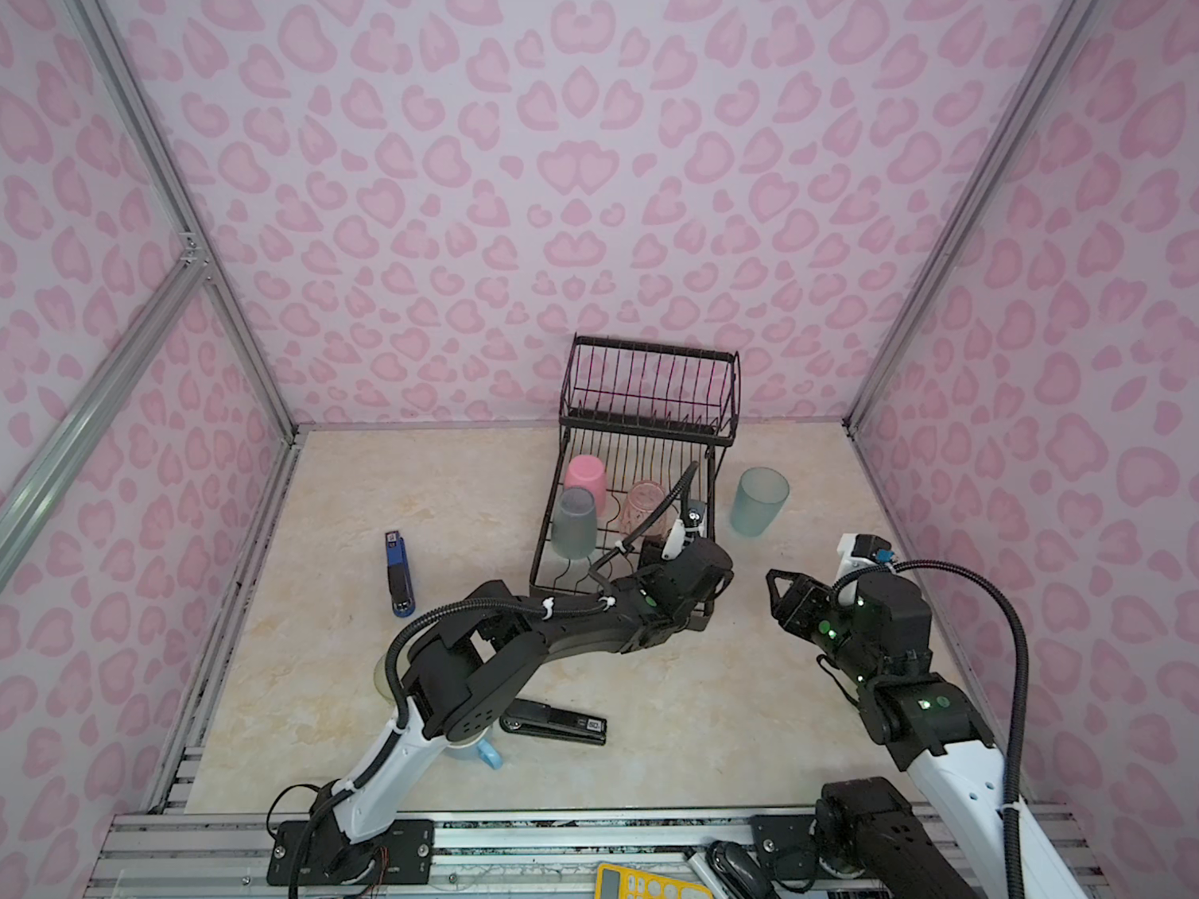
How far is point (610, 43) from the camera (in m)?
0.77
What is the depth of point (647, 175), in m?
0.90
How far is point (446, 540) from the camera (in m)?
1.05
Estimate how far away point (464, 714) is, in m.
0.52
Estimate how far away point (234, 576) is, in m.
1.06
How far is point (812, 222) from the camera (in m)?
0.95
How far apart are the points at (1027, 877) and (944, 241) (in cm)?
88.7
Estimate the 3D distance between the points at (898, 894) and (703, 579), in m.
0.35
